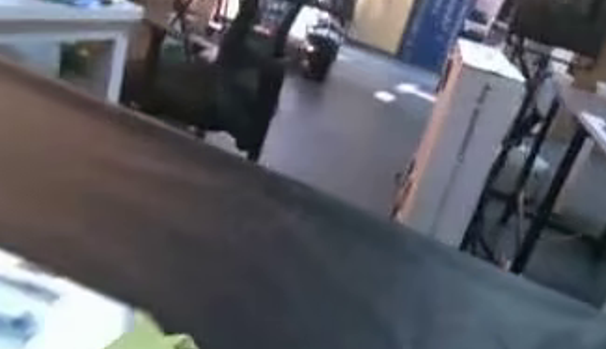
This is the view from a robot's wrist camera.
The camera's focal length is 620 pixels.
Judging from the image, how far is the spot at pixel (275, 66) from the spot at pixel (562, 21)? (Unit: feet) No need to be exact. Answer: 3
Is the camera closer to the spot at pixel (478, 60) than to the spot at pixel (263, 94)? Answer: Yes.
For the spot at pixel (580, 245) and the spot at pixel (275, 66), which is farther from the camera? Answer: spot at pixel (580, 245)
What's the as-the-crow-flies distance from the spot at pixel (179, 292) to the spot at pixel (478, 60)? (Unit: feet) No need to be exact. Answer: 3
distance camera the spot at pixel (179, 292)
(Unit: feet) No need to be exact. Answer: 1
please estimate depth for the spot at pixel (368, 185)
(Unit: feet) No need to be exact. Answer: 10
Tell me how far it is between the spot at pixel (580, 245) and the spot at pixel (263, 94). (Unit: feet) No need to be exact. Answer: 6
